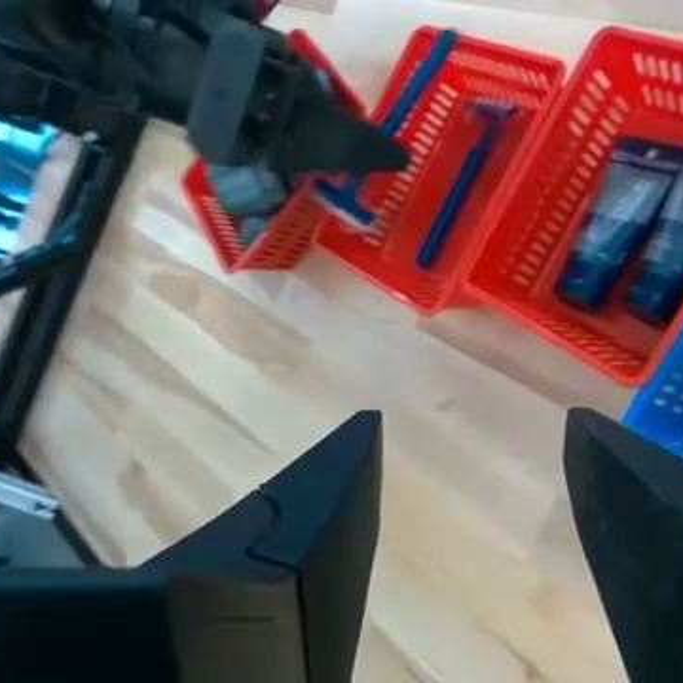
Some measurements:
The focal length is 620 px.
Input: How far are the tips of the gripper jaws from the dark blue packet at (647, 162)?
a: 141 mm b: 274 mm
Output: b
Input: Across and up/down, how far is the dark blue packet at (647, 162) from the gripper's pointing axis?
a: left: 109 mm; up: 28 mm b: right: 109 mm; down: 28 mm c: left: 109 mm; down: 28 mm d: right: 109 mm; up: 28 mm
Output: d
